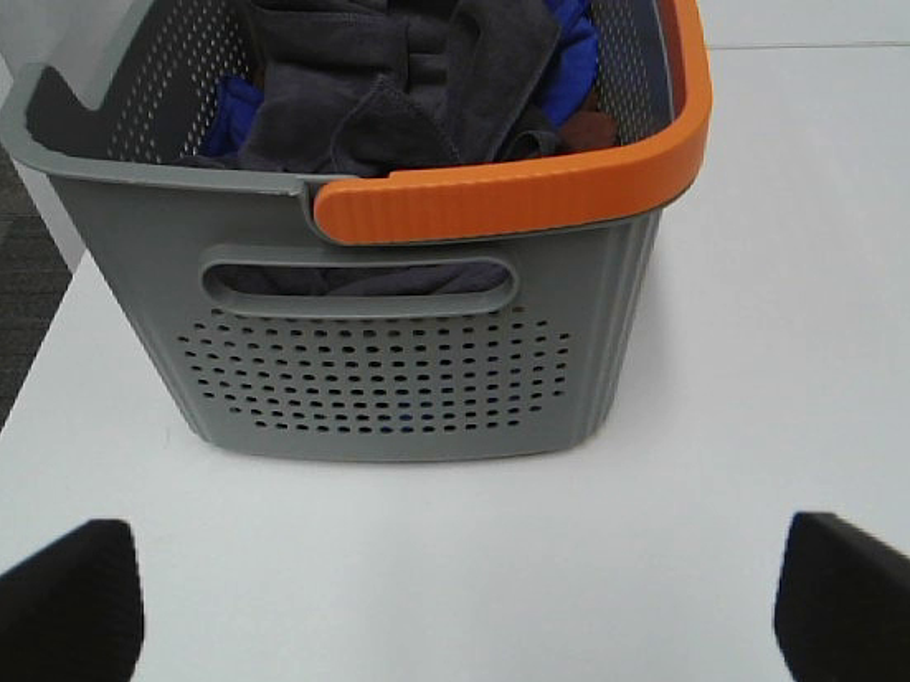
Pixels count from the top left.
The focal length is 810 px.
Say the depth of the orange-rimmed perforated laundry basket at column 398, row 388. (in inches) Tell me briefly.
Roughly 14.4 inches.
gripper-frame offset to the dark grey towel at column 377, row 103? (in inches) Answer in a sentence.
The fingertips need to go 1.5 inches left, 1.8 inches up and 13.9 inches forward.
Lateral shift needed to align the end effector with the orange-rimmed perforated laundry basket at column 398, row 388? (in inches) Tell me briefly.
0.9 inches left, approximately.
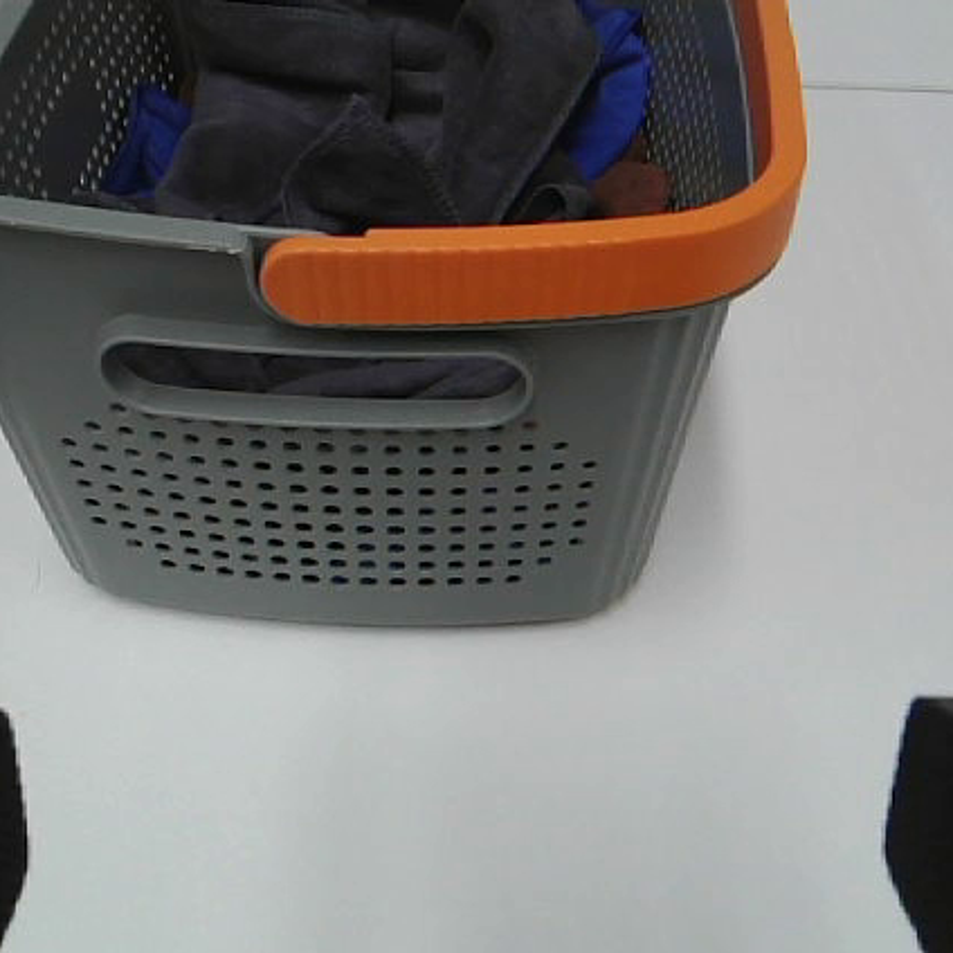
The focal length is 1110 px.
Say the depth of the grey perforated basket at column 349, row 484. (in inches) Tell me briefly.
Roughly 13.6 inches.
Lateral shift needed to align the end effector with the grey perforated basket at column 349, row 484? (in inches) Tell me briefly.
1.2 inches left, approximately.
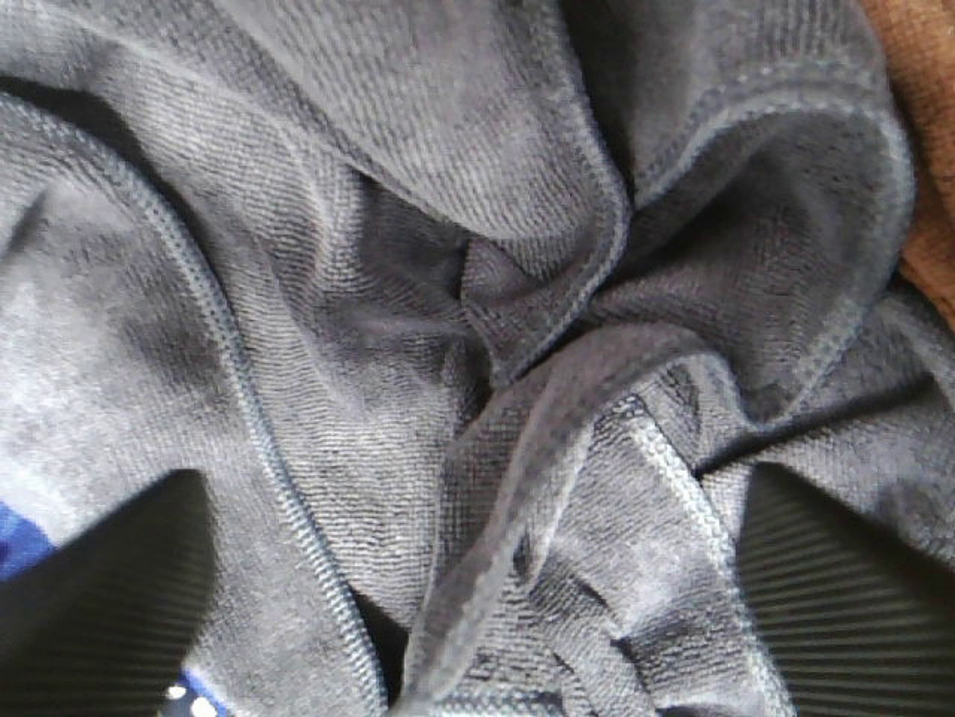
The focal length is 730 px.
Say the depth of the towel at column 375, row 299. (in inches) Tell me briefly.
Roughly 6.3 inches.
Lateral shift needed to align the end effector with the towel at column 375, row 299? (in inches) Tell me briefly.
0.8 inches left, approximately.
